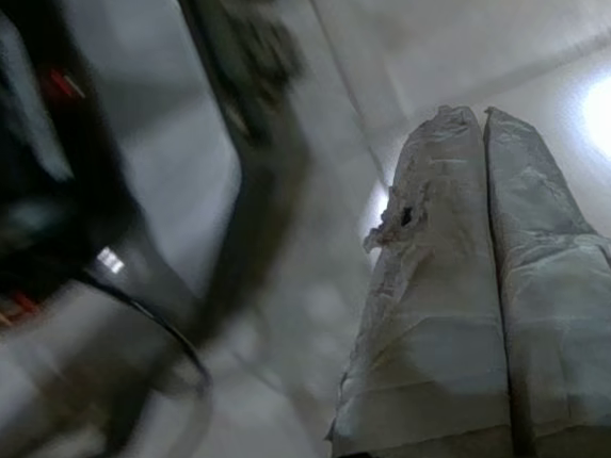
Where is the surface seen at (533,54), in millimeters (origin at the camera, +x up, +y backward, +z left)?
(172, -645, -224)

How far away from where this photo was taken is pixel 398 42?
0.69 metres

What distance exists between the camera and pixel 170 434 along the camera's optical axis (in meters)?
0.85

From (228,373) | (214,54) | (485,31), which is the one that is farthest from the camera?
(228,373)

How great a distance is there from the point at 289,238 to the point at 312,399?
0.18 m

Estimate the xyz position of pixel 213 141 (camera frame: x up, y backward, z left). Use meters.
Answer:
(0.064, -0.511, 0.064)

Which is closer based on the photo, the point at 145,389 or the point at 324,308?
the point at 145,389

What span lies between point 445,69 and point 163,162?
307 mm

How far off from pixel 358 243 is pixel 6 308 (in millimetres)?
323

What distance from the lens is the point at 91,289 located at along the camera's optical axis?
0.56 metres

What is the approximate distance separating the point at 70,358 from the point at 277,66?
0.30 meters

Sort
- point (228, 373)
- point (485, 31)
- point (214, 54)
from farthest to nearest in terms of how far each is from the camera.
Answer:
point (228, 373) → point (485, 31) → point (214, 54)

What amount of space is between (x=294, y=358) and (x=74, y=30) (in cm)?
40.8

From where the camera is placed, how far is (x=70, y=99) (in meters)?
0.55

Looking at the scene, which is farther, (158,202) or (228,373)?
(228,373)

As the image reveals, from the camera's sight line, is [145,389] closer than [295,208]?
Yes

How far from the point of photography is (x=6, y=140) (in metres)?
0.59

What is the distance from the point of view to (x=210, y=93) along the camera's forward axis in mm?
506

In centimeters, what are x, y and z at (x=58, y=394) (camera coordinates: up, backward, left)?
(-12.6, -57.9, 18.6)

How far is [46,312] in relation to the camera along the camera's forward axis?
1.887 feet

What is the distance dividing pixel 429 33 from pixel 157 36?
0.950 feet

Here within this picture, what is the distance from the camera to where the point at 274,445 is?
31.65 inches

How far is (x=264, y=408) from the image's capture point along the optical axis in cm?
80.2
